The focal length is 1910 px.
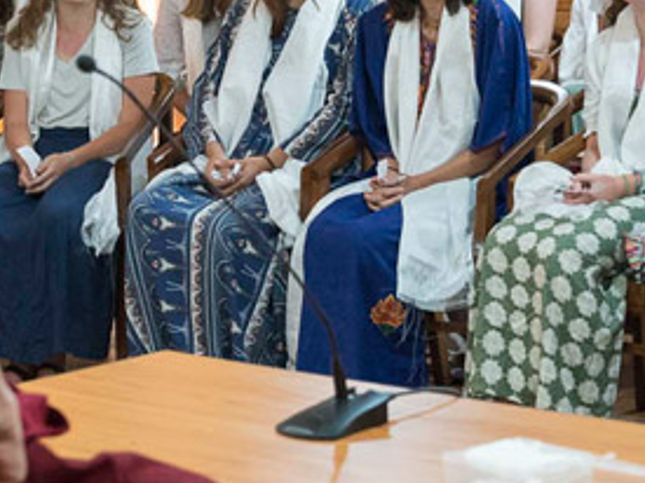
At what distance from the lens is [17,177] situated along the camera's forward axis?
521cm

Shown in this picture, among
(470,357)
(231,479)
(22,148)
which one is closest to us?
(231,479)

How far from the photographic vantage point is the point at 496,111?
14.8 feet

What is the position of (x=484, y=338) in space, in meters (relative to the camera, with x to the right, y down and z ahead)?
(0.36, 0.22, 4.23)

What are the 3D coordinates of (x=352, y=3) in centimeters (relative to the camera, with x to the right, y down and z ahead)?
(8, -62, 494)

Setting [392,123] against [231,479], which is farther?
[392,123]

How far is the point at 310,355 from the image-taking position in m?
4.56

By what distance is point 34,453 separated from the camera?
6.48 ft

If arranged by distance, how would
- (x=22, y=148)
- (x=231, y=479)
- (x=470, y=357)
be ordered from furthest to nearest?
(x=22, y=148), (x=470, y=357), (x=231, y=479)

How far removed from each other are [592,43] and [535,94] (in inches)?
10.5

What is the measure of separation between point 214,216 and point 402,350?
60cm

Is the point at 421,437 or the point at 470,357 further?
the point at 470,357

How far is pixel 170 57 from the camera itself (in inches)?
221

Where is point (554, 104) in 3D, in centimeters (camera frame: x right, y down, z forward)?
(57, -33, 465)

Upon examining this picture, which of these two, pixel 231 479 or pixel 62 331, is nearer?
pixel 231 479

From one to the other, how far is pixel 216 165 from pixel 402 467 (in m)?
2.62

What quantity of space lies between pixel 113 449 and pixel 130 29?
2.82 m

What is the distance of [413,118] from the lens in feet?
15.0

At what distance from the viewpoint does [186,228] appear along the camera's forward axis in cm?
473

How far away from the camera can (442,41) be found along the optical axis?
180 inches

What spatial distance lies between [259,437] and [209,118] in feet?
8.59

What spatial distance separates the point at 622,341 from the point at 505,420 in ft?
5.66

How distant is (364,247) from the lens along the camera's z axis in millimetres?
4421
